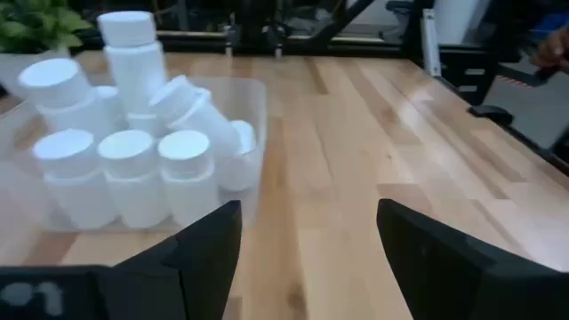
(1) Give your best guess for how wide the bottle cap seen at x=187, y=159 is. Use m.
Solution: 0.032 metres
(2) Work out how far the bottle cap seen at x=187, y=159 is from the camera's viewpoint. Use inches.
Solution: 7.6 inches
